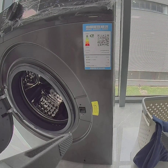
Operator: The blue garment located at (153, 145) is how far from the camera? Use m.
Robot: 0.283 m from the camera.
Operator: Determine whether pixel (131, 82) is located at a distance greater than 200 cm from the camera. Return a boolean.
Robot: false
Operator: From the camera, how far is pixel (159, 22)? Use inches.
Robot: Estimated at 25.7 in.
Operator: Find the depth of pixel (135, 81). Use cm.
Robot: About 98.1 cm from the camera.
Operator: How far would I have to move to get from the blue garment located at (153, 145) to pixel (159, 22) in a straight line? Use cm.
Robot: I'd say 109.4 cm.
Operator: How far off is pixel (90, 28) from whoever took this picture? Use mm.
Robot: Around 199 mm.
